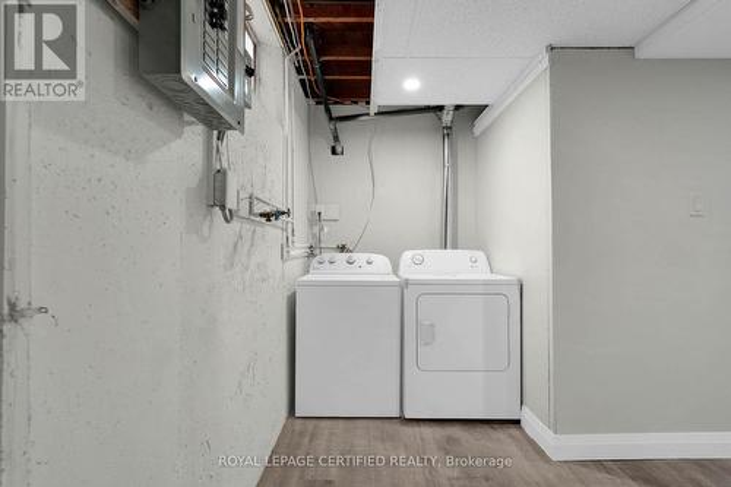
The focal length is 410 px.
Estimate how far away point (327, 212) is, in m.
3.480
